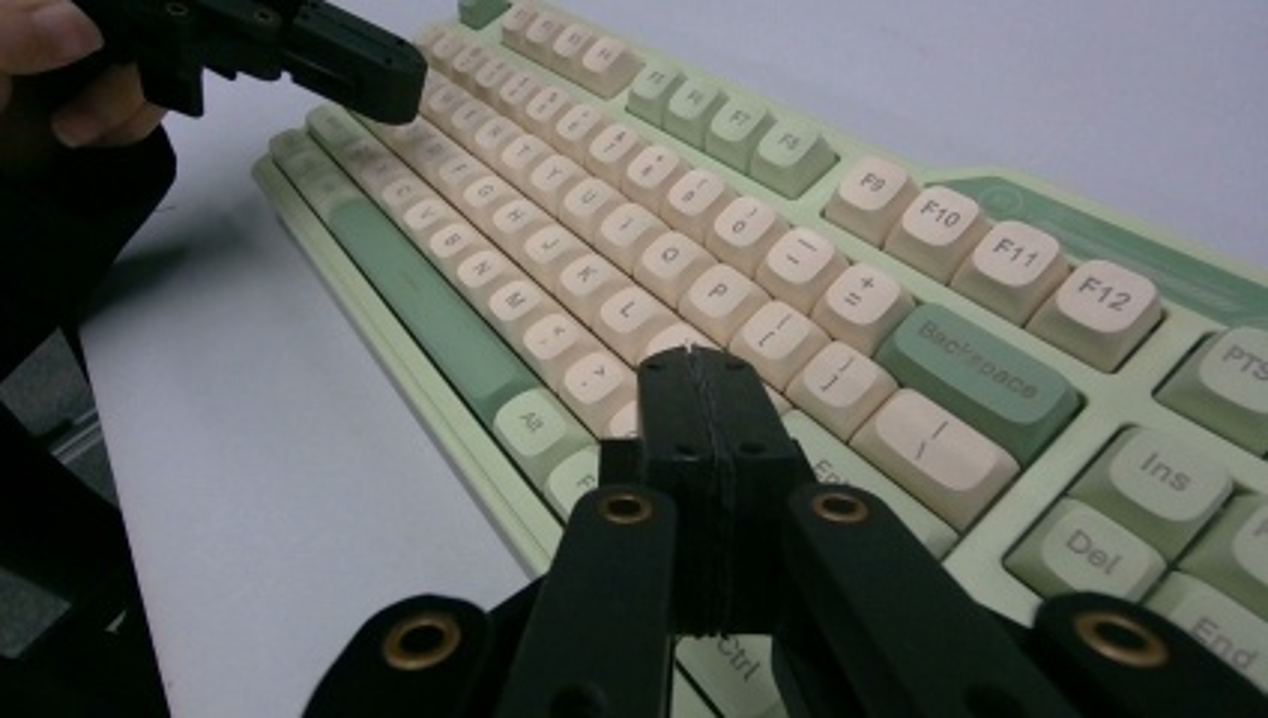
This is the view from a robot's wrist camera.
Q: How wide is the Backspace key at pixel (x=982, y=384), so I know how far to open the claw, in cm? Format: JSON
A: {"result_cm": 1.8}
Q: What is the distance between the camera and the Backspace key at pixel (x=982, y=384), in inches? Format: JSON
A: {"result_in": 5.1}
